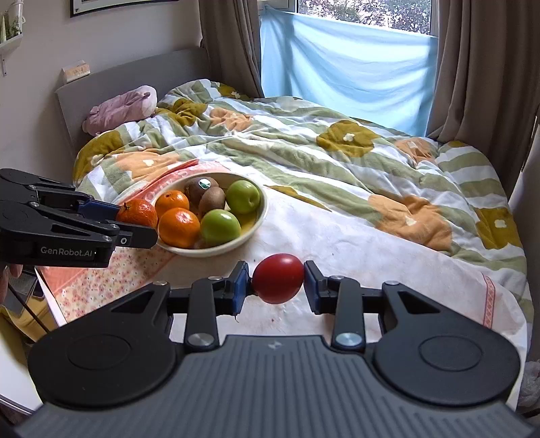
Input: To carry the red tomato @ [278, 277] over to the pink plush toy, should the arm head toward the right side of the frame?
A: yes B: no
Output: B
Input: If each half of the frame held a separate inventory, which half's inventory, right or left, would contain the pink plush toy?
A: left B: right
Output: A
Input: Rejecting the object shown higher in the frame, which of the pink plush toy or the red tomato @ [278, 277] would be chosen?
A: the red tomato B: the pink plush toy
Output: A
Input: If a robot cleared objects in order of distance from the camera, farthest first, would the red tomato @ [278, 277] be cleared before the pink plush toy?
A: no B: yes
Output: A
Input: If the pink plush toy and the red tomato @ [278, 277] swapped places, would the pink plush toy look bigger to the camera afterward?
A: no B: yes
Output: B
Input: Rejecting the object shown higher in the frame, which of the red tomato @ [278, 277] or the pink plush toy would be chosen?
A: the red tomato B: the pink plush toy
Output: A
